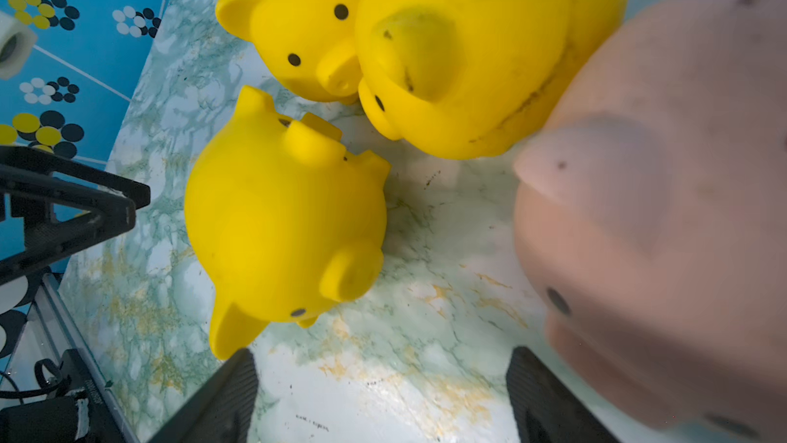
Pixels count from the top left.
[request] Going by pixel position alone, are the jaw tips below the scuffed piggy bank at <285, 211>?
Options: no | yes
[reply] yes
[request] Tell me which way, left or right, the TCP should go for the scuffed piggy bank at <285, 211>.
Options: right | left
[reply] left
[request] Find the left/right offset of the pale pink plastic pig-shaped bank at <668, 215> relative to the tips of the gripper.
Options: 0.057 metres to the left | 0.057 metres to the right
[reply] 0.057 metres to the right
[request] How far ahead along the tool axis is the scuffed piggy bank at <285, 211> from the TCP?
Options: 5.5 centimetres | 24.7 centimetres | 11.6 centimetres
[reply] 5.5 centimetres
